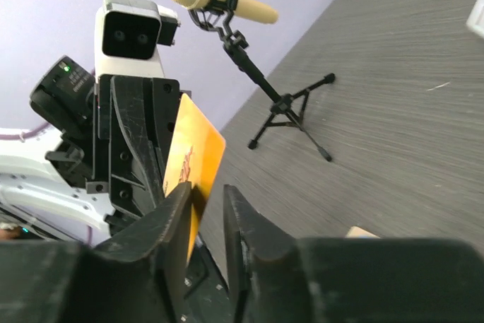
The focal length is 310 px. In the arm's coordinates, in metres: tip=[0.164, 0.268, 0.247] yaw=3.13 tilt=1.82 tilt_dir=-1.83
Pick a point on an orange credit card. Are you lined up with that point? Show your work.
Orange credit card: at (197, 147)
Spot straight below the gripper: (204, 190)
Error right in the image ≈ 0.012 m (measured in the arm's xy plane; from this camera angle, the point appears left of the landing spot)
Error up in the image ≈ 0.007 m
Image right, in the arm's axes = (cos(yaw), sin(yaw)) = (cos(3.13), sin(3.13)) = (-1.000, 0.012)
Image up, in the arm's axes = (-sin(yaw), cos(yaw)) = (-0.012, -1.000)
Move = error right × image right + error up × image up = 0.012 × (-1.000, 0.012) + 0.007 × (-0.012, -1.000) = (-0.012, -0.007) m
Goal = tip + move = (0.164, 0.268) + (-0.012, -0.007) = (0.152, 0.261) m
Length of the move = √((-0.012)² + (-0.007)²) = 0.014 m
Lined up (within 0.02 m)? 0.014 < 0.02, so yes
